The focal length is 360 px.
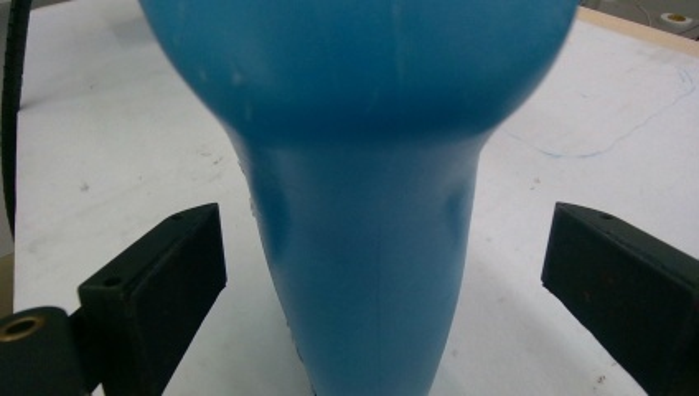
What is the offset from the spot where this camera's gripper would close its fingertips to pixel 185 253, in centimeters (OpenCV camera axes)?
(-4.4, 0.5, -3.6)

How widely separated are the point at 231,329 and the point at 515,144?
20.7 centimetres

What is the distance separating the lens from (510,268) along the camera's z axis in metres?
0.179

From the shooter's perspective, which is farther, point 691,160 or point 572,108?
point 572,108

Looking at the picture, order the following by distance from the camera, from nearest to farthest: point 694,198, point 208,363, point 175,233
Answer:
point 175,233, point 208,363, point 694,198

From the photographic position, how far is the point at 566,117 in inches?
10.09

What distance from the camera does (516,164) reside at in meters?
0.228

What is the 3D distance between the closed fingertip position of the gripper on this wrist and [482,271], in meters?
0.093

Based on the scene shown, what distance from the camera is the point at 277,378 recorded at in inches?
5.93

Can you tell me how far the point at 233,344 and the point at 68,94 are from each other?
0.993 feet

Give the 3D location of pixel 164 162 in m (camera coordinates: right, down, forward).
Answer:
(-0.130, -0.025, 0.251)

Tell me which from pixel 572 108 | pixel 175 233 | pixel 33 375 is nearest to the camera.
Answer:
pixel 33 375

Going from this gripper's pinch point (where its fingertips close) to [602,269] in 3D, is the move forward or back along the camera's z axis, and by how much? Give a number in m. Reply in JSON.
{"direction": "back", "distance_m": 0.035}

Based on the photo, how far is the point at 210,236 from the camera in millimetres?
88

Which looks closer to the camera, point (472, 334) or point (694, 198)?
point (472, 334)

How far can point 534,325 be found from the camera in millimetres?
159

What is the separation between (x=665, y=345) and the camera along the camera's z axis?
0.210 ft

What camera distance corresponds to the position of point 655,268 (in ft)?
0.214

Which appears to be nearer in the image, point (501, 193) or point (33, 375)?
point (33, 375)

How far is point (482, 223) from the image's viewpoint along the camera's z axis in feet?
0.652

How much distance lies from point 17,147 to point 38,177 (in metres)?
0.053

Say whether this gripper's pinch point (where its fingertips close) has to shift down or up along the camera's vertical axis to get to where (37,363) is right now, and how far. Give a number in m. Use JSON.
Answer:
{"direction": "down", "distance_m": 0.017}

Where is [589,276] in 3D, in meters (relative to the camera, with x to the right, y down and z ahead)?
(0.054, 0.018, 0.081)

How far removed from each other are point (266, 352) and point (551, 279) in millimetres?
121

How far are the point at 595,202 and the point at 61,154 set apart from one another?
361 mm

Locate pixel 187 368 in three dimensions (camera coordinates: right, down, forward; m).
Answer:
(-0.071, 0.075, 0.156)

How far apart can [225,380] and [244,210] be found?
96mm
